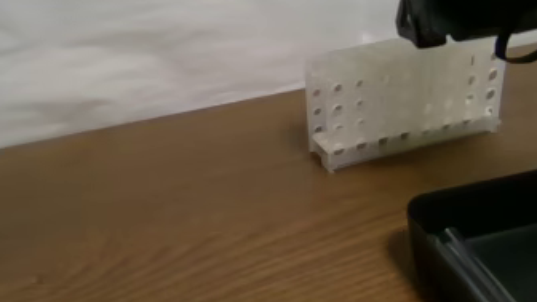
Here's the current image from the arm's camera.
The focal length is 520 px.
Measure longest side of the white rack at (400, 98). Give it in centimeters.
18.4 cm

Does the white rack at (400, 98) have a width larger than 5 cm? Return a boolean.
true

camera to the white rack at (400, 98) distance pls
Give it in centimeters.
46.0 cm

